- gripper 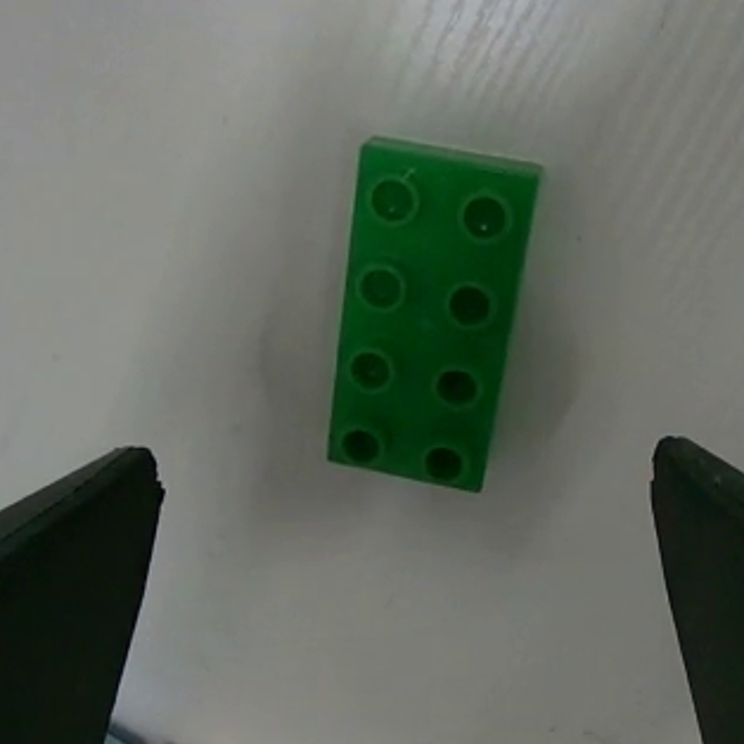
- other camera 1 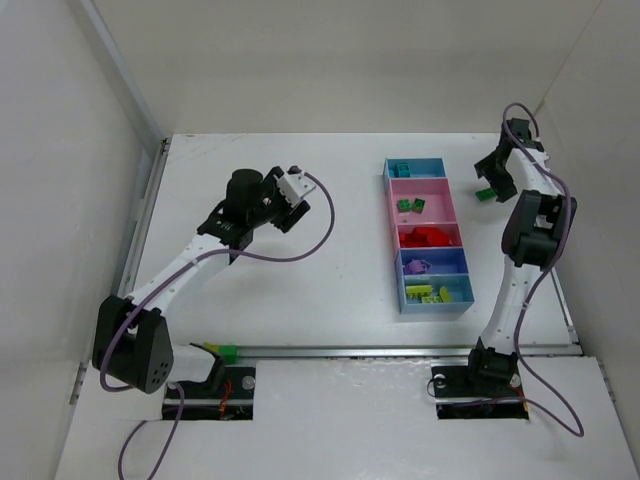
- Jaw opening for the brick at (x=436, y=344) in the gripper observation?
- 3.0 cm
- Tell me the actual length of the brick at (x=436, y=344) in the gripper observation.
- 6.3 cm
